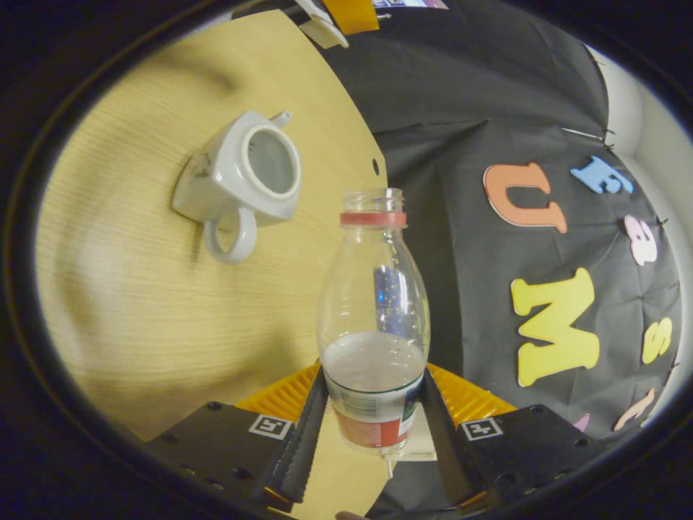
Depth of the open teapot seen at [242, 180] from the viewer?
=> Approximately 10.8 cm.
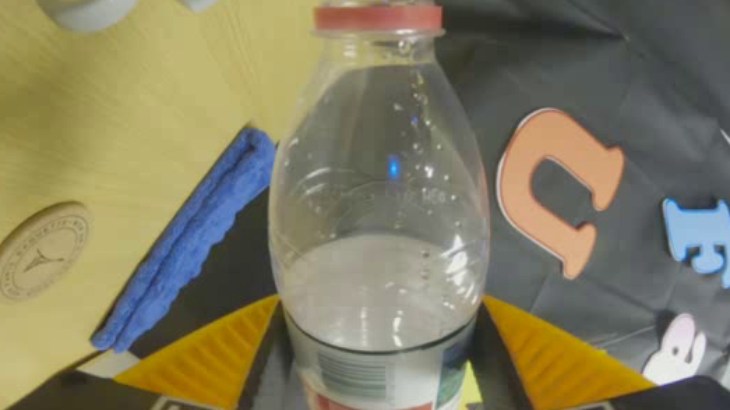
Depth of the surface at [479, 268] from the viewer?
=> Approximately 11.0 cm.
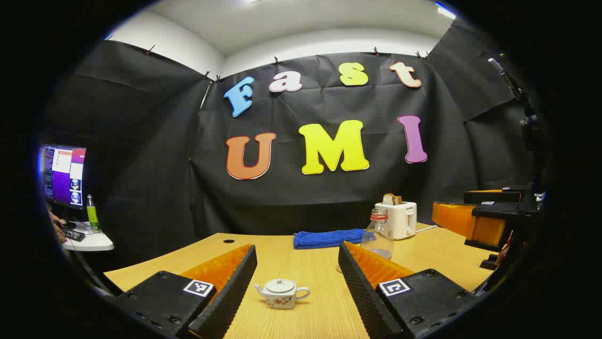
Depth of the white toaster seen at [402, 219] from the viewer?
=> Approximately 49.4 cm.
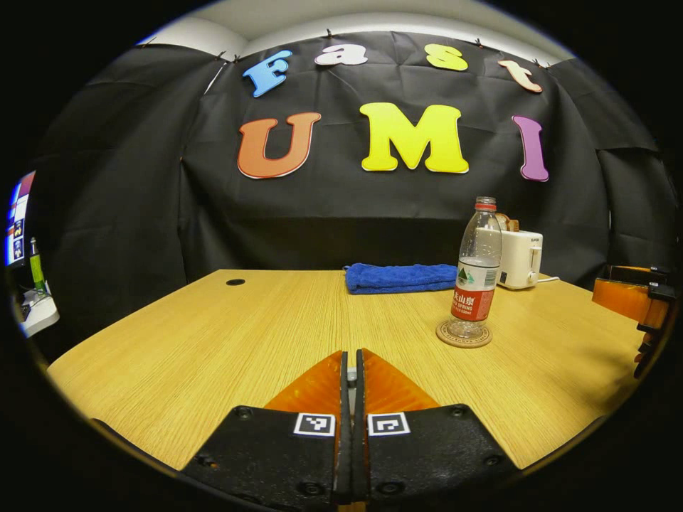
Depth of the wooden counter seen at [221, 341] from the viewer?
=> Approximately 26.8 cm.
